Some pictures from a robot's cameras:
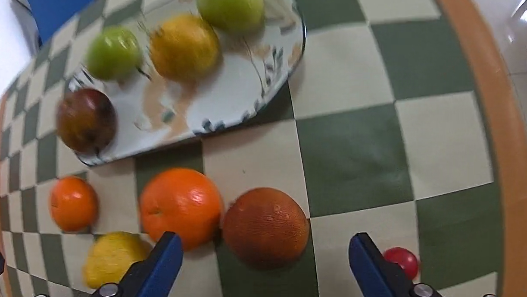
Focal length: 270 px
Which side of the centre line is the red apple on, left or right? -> left
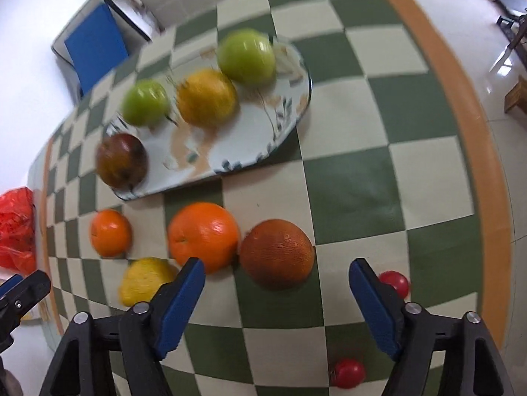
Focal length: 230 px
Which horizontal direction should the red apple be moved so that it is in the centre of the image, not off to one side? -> right
